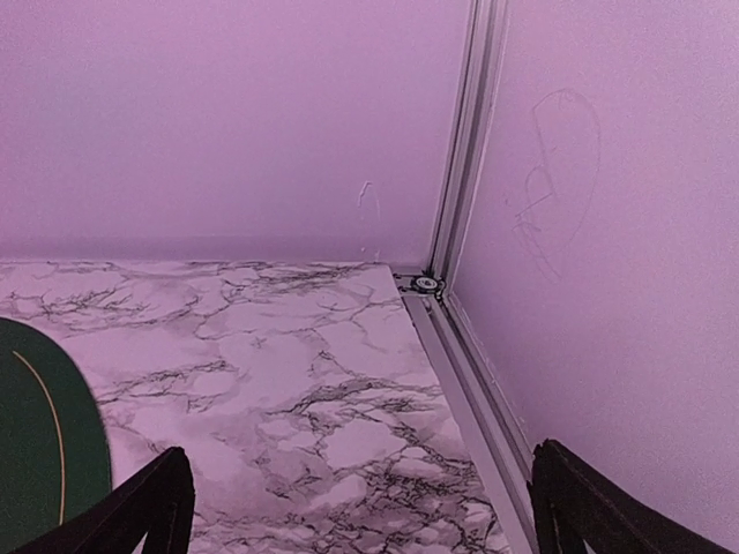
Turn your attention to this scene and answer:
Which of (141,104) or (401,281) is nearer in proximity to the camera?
(141,104)

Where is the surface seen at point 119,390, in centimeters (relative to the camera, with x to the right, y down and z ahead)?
(-19.1, 9.3, 26.8)

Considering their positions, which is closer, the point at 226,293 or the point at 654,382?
the point at 654,382

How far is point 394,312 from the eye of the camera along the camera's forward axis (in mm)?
402

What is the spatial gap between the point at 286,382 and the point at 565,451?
0.25m

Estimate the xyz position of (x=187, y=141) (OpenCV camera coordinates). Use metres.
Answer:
(-0.187, -0.144, 0.388)

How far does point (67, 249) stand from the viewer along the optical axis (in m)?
0.43

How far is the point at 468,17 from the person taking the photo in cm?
35.4

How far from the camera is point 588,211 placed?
0.25 metres

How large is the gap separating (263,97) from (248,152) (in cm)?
6.4

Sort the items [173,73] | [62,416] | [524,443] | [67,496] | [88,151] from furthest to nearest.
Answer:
[88,151] > [173,73] > [524,443] > [62,416] > [67,496]

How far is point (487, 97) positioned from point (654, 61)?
217mm

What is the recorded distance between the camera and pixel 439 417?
0.29 metres

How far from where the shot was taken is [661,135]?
0.18 metres

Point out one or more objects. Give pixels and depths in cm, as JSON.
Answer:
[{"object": "mat", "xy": [35, 427], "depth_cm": 21.4}]

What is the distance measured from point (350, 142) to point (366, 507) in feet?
1.15

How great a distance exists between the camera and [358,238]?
484 mm

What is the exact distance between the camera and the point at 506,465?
10.63 inches
